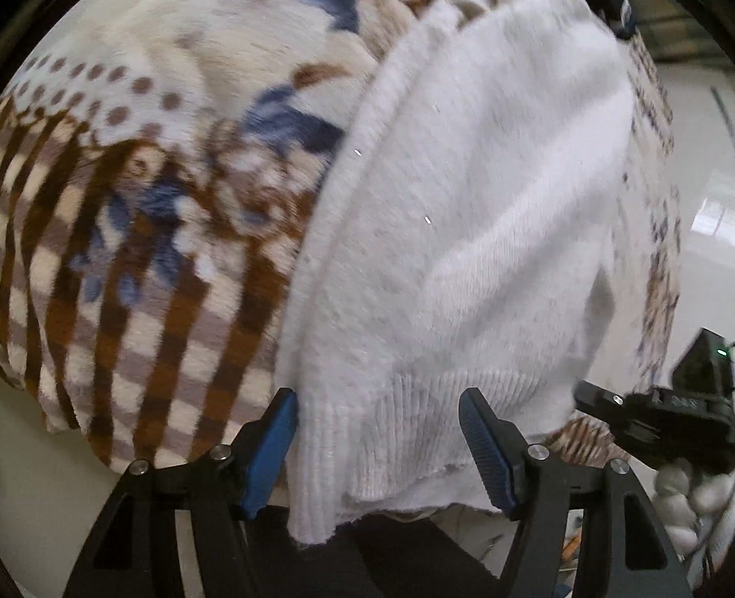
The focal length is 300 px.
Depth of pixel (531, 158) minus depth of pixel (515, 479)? 3.3 inches.
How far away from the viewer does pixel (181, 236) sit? 4.1 inches.
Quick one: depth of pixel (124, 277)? 3.8 inches.
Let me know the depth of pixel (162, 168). 3.9 inches.
